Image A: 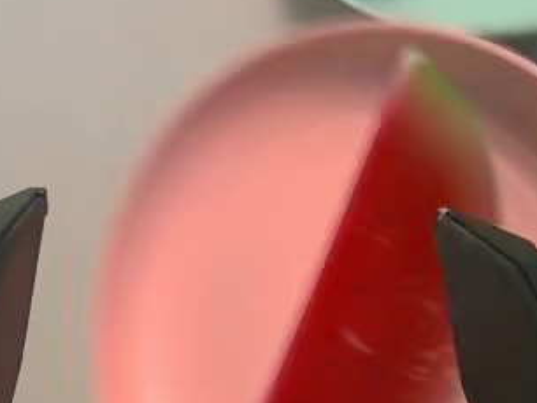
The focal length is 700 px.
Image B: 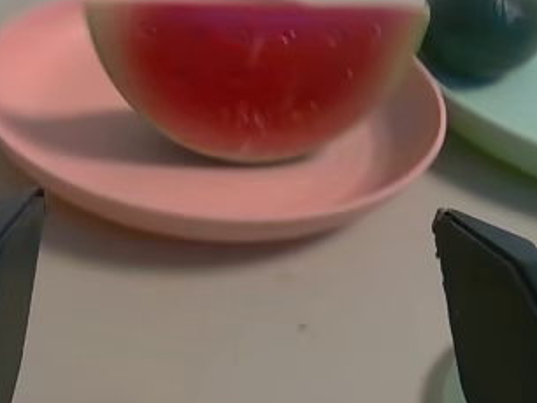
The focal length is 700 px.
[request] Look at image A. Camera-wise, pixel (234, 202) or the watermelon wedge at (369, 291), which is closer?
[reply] The nearer one is the watermelon wedge at (369, 291).
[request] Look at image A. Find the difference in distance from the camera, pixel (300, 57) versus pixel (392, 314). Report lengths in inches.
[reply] It's 2.3 inches deeper.
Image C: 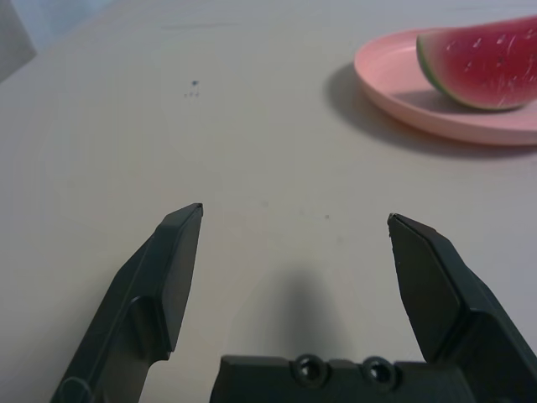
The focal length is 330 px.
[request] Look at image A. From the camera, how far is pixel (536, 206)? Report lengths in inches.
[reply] It's about 7.8 inches away.
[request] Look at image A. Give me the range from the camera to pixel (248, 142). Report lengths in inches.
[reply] Pixel (248, 142) sits about 9.4 inches away.
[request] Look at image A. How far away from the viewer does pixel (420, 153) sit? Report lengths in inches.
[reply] Its depth is about 6.6 inches.
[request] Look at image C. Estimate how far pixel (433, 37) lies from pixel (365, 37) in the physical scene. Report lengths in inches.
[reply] approx 5.7 inches
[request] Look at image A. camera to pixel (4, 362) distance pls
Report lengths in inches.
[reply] About 3.9 inches from the camera.
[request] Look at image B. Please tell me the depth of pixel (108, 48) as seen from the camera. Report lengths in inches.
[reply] Roughly 9.1 inches from the viewpoint.
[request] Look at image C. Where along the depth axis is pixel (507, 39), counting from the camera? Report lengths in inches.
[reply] Close to 8.4 inches.
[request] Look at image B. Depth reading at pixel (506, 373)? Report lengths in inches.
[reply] Around 3.9 inches.
